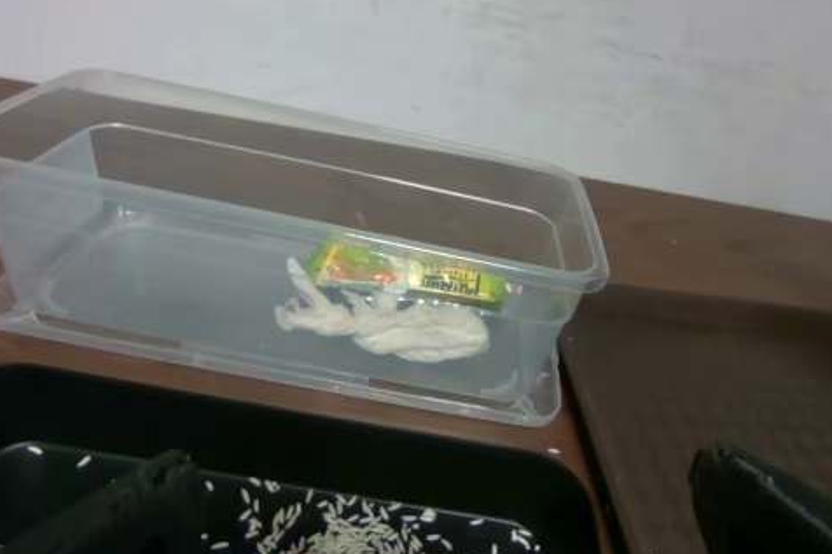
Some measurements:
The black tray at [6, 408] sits 9 in from the camera.
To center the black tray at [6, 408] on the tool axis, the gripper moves 7 in left and 3 in down.
